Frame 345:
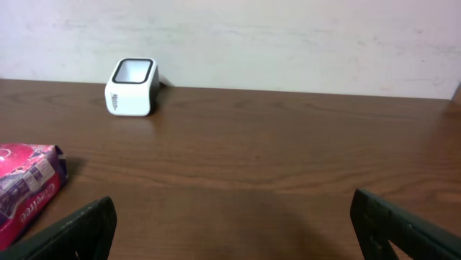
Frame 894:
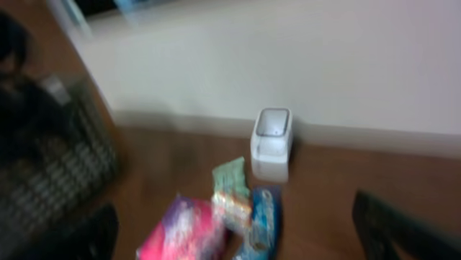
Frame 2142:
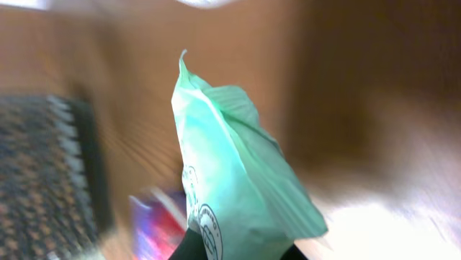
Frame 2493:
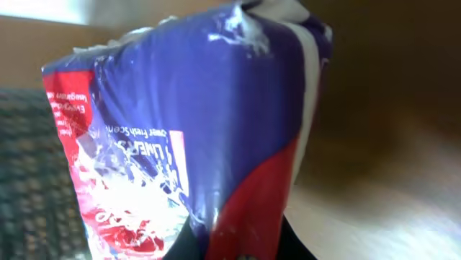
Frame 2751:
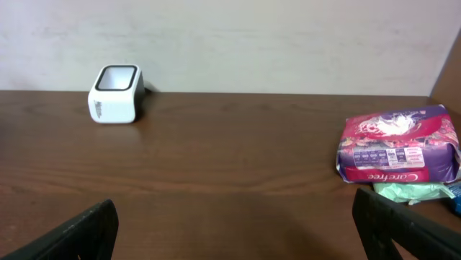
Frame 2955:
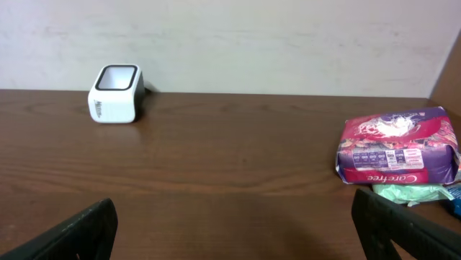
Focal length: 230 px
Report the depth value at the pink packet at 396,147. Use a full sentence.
In camera coordinates, the pink packet at 396,147 has a depth of 29.0 cm.
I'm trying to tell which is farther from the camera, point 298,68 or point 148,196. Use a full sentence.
For point 298,68 versus point 148,196, the deeper object is point 298,68.
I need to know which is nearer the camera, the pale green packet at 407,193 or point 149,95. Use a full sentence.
Comparing the pale green packet at 407,193 and point 149,95, the smaller distance from the camera belongs to the pale green packet at 407,193.
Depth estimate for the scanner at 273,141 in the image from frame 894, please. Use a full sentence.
The distance from the camera to the scanner at 273,141 in the image from frame 894 is 51.9 cm.
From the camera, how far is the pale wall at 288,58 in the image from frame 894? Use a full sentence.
From where the picture was taken, the pale wall at 288,58 in the image from frame 894 is about 54.8 cm away.
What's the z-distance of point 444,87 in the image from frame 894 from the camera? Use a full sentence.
By my estimate, point 444,87 in the image from frame 894 is 44.2 cm from the camera.
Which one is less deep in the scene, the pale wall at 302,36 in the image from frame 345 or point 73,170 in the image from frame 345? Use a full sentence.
Between the pale wall at 302,36 in the image from frame 345 and point 73,170 in the image from frame 345, the one more in the foreground is point 73,170 in the image from frame 345.
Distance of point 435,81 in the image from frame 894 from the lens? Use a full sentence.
Point 435,81 in the image from frame 894 appears at a camera distance of 44.3 cm.
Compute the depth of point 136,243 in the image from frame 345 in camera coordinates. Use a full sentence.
Point 136,243 in the image from frame 345 appears at a camera distance of 24.9 cm.
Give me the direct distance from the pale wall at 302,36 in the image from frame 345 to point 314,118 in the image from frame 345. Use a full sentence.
The actual distance between the pale wall at 302,36 in the image from frame 345 and point 314,118 in the image from frame 345 is close to 19.2 cm.
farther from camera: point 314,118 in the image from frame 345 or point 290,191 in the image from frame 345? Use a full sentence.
Of the two, point 314,118 in the image from frame 345 and point 290,191 in the image from frame 345, the farther is point 314,118 in the image from frame 345.
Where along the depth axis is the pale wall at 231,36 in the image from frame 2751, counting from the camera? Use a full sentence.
The depth of the pale wall at 231,36 in the image from frame 2751 is 52.9 cm.
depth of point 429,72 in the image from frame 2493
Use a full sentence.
Measured from the camera, point 429,72 in the image from frame 2493 is 8.8 cm away.
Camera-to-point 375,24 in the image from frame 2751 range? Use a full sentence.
The distance from the camera to point 375,24 in the image from frame 2751 comes out to 52.3 cm.
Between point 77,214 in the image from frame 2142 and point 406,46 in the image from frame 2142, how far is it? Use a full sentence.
The distance of point 406,46 in the image from frame 2142 from point 77,214 in the image from frame 2142 is about 58.4 cm.
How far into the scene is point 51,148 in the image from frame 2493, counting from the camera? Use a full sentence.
The depth of point 51,148 in the image from frame 2493 is 43.7 cm.
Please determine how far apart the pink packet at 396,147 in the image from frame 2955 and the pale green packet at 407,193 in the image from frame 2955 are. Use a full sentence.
The distance separating the pink packet at 396,147 in the image from frame 2955 and the pale green packet at 407,193 in the image from frame 2955 is roughly 6.3 cm.
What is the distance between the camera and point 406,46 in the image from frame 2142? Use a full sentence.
The distance between the lens and point 406,46 in the image from frame 2142 is 9.1 cm.
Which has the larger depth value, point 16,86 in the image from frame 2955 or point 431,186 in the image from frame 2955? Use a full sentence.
Given point 16,86 in the image from frame 2955 and point 431,186 in the image from frame 2955, the farther one from the lens is point 16,86 in the image from frame 2955.
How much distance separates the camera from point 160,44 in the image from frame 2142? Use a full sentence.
The distance from the camera to point 160,44 in the image from frame 2142 is 21.6 cm.
